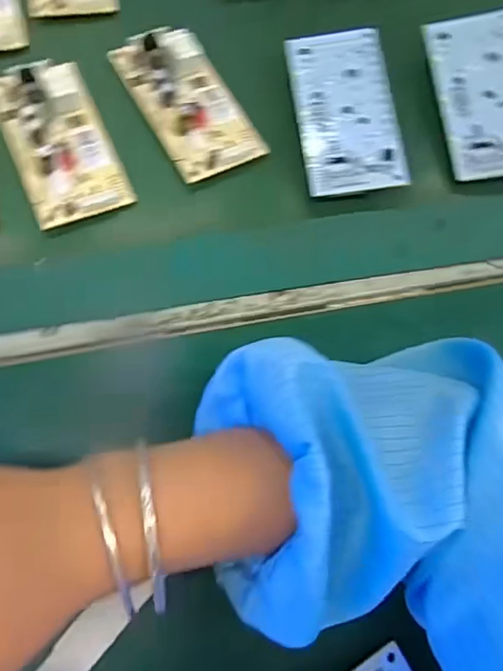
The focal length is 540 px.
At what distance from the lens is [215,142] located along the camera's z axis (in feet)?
1.09

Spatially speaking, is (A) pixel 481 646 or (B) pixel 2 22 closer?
(A) pixel 481 646

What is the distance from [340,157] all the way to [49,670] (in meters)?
0.31

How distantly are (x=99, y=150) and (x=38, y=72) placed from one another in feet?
0.21

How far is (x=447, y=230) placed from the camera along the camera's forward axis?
1.091 ft

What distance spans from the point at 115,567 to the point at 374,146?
27.4cm

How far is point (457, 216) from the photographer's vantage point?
1.107 ft

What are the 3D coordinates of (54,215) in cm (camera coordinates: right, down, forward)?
(-11.6, -7.0, 30.3)

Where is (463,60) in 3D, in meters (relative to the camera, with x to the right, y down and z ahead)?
(0.137, -0.180, 0.361)

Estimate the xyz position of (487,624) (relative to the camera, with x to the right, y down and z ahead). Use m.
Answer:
(0.082, 0.102, 0.201)

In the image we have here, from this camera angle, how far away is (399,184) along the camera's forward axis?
1.065 ft

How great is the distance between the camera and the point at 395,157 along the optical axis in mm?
329

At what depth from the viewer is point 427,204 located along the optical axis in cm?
33.4

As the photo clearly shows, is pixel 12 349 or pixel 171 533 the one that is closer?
pixel 171 533

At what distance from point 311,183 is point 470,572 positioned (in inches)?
8.62

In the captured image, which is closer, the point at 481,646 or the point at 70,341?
the point at 481,646

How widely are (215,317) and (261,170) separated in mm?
101

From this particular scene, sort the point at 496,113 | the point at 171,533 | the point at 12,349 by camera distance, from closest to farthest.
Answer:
1. the point at 171,533
2. the point at 12,349
3. the point at 496,113

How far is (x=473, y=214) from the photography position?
1.129 feet

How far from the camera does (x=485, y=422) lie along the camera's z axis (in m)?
0.22

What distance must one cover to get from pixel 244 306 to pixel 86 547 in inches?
6.56

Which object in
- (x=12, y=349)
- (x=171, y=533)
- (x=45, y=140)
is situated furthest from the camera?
(x=45, y=140)

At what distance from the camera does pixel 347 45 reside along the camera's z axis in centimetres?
34.5
